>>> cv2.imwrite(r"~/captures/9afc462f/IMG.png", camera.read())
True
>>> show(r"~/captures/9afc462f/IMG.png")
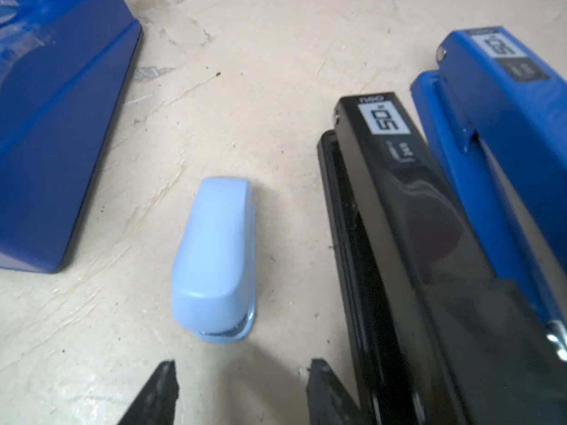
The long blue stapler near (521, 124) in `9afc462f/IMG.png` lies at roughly 12 cm from the camera.
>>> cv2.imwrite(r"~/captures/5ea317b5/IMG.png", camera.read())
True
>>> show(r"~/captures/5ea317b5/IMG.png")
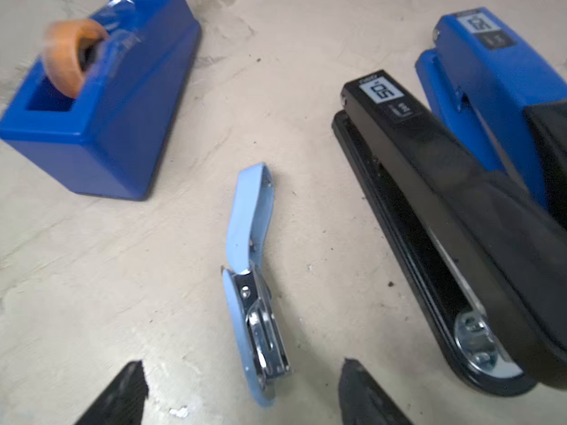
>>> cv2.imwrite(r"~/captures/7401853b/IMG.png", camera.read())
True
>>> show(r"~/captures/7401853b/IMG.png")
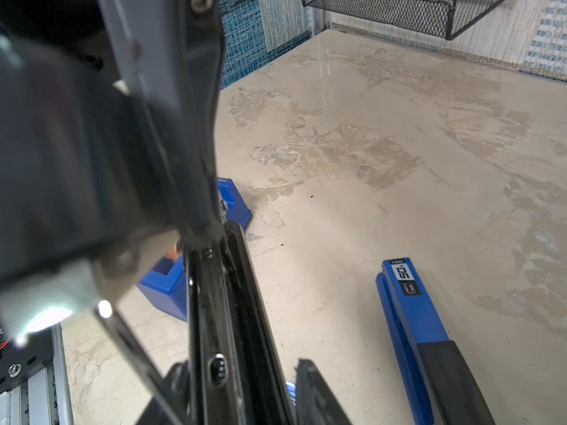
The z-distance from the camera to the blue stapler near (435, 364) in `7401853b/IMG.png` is 23 cm.
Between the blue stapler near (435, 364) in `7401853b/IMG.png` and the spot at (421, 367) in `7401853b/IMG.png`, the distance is 1 cm.
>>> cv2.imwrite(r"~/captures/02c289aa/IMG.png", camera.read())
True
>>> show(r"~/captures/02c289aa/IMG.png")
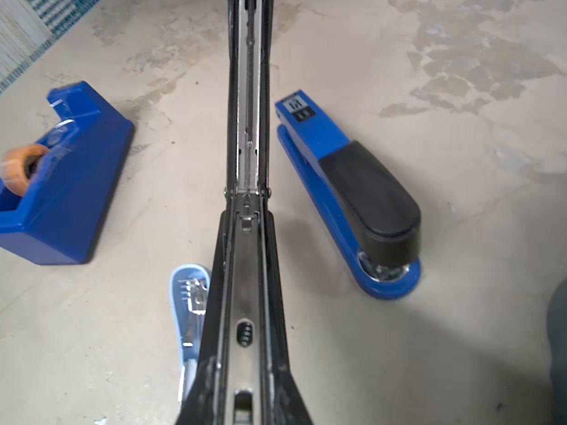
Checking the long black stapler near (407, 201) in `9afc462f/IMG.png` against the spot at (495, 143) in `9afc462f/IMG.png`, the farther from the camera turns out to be the spot at (495, 143) in `9afc462f/IMG.png`.
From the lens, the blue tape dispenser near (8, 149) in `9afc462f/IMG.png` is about 10 cm away.
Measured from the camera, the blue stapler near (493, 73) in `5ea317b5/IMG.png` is 15 cm away.
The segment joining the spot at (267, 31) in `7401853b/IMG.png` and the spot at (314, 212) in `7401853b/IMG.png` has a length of 52 cm.
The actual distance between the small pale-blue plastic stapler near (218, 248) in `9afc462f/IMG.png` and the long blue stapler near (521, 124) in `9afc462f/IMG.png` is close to 11 cm.
